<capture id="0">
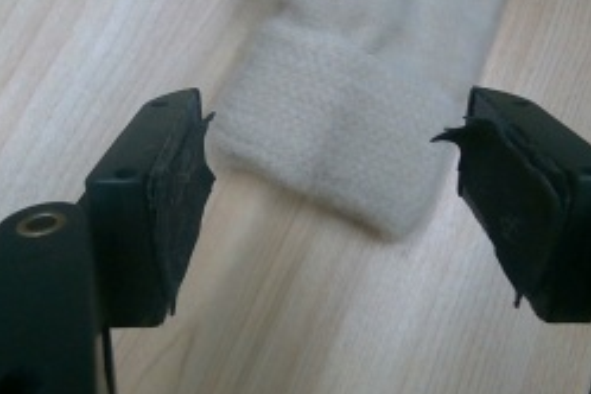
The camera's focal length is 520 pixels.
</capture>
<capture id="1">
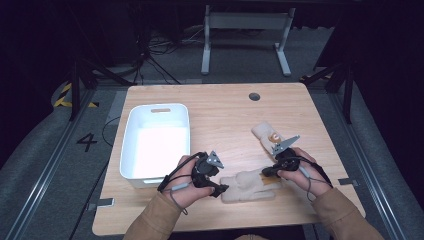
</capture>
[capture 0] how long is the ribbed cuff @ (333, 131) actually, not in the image 3.0 inches
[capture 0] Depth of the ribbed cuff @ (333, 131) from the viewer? 6.4 inches
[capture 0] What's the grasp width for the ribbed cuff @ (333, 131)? 2.0 inches
